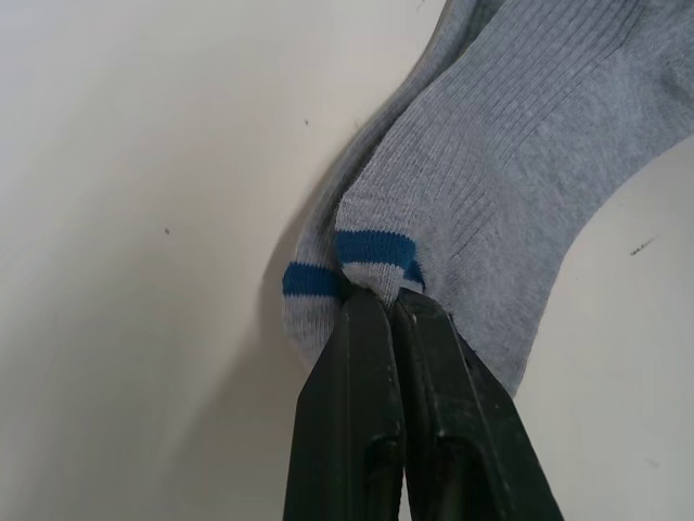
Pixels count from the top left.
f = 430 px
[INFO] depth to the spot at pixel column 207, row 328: 113 millimeters
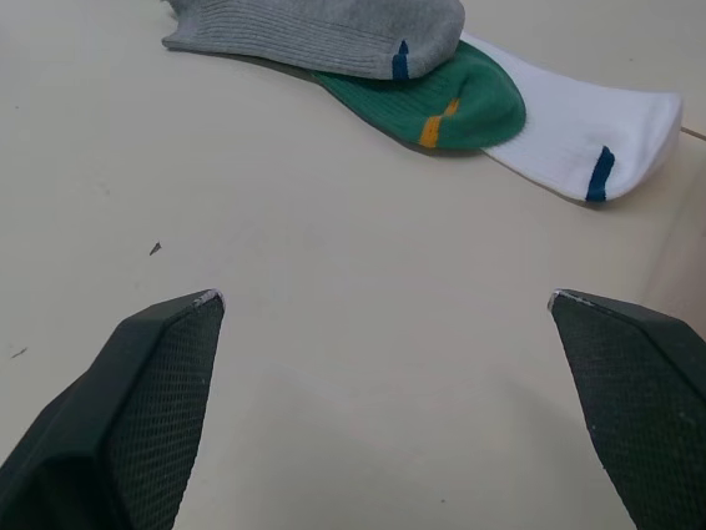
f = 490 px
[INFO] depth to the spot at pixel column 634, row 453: 75 millimeters
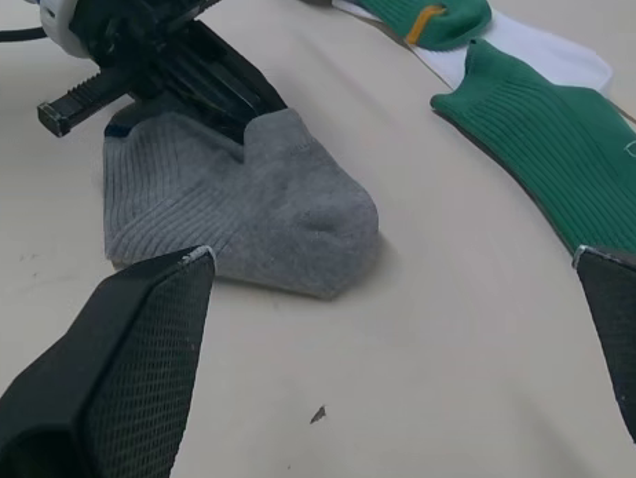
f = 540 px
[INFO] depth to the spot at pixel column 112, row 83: 231 millimeters
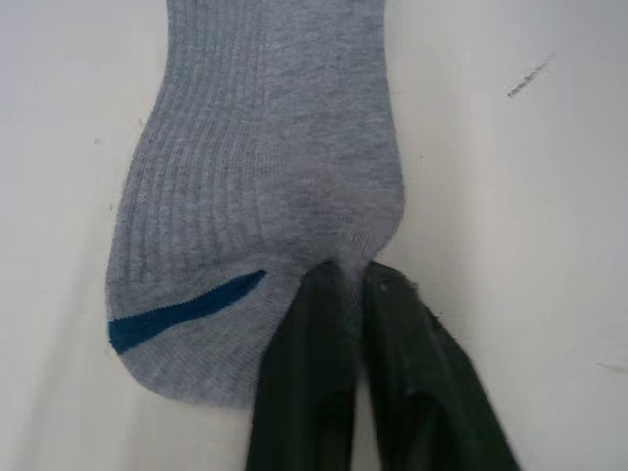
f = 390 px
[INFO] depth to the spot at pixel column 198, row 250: 99 millimeters
